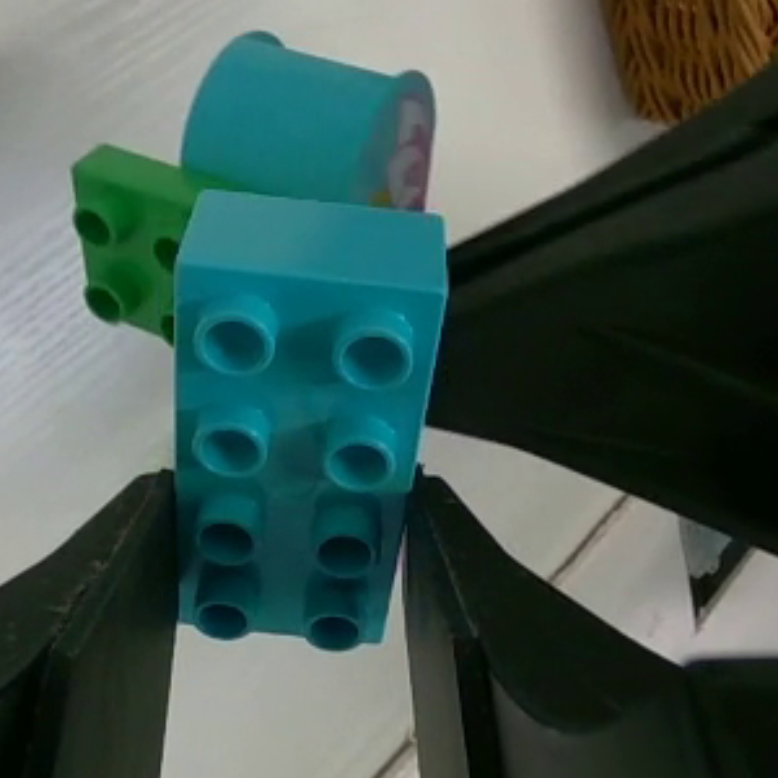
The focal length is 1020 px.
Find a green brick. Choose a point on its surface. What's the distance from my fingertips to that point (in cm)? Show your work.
Where the fingertips would meet: pixel (290, 496), depth ~ 14.9 cm
Green brick: pixel (133, 200), depth ~ 16.6 cm
Ahead = object depth - fingertip depth = 16.6 - 14.9 = 1.7 cm
Right of the fingertips ~ -2.6 cm
Down from the fingertips ~ -4.6 cm
Straight-line distance = sqrt(ahead**2 + right**2 + down**2) = sqrt(1.7**2 + (-2.6)**2 + (-4.6)**2) = 5.6 cm
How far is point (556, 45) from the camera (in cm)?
37.1
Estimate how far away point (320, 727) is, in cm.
38.0
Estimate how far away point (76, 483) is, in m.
0.283
